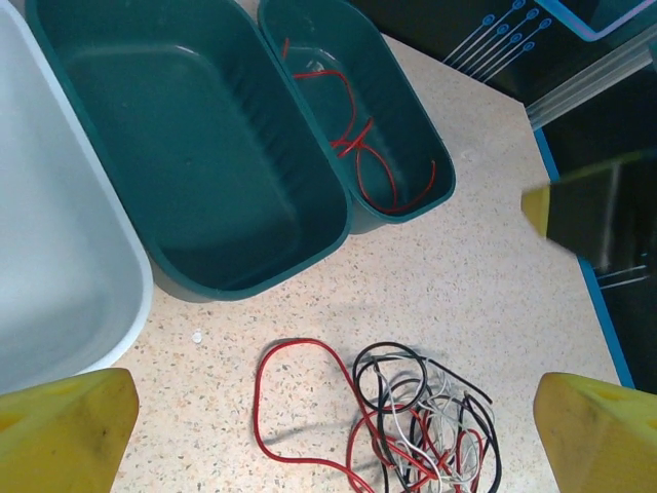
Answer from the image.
Would the teal tray at (216, 161) be close enough for the gripper if its fingertips can move just 20 centimeters?
a. Yes
b. No

b

Choose right or left: where is the white tray at (76, 281) relative to the teal tray at (216, 161) in the photo?
a. right
b. left

b

Does 20 centimeters of forward motion undershoot the white tray at (76, 281), in terms of where the gripper's fingertips end up?
a. No
b. Yes

a

Which way, up or down in the image, would the teal tray at (216, 161) have to slide to end up at the white tray at (76, 281)?
a. down
b. up

a

